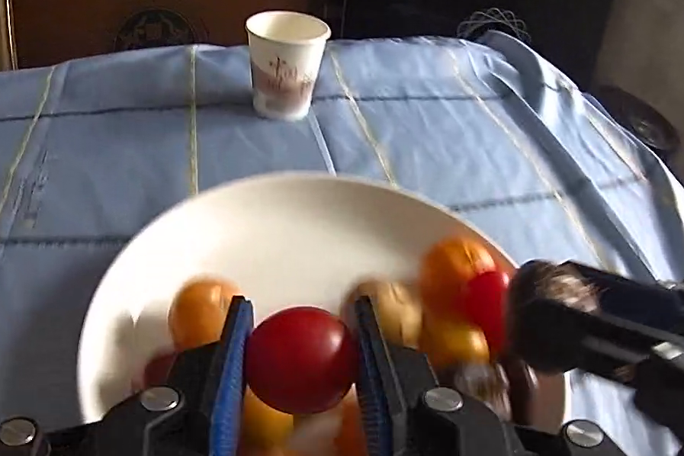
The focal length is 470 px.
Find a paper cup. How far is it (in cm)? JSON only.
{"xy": [285, 74], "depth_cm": 39.4}
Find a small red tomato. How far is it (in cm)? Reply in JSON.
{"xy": [303, 361], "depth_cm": 10.4}
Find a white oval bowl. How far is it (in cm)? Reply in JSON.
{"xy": [276, 219], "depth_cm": 30.7}
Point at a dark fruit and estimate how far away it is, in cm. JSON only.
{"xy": [545, 288], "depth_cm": 13.6}
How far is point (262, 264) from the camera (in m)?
0.291
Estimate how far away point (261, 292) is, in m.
0.278
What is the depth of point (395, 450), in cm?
7.2
